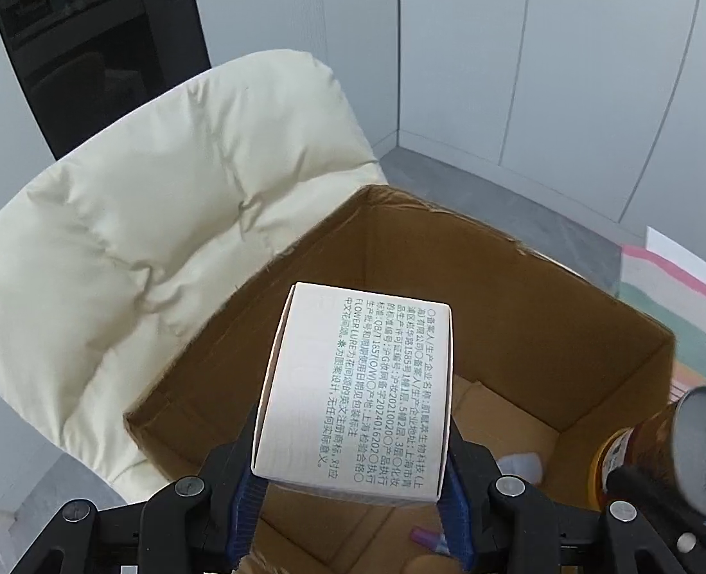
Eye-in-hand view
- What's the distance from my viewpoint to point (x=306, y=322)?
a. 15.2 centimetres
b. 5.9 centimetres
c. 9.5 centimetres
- c. 9.5 centimetres
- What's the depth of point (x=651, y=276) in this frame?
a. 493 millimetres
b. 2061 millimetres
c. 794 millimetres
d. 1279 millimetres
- a. 493 millimetres
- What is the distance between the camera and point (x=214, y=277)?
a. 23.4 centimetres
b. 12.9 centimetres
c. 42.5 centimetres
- c. 42.5 centimetres
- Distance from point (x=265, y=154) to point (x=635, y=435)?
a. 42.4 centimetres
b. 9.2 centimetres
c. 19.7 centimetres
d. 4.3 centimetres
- a. 42.4 centimetres
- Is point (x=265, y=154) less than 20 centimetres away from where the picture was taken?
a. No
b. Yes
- a. No
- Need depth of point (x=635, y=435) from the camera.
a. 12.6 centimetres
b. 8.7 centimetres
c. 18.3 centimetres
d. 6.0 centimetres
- a. 12.6 centimetres
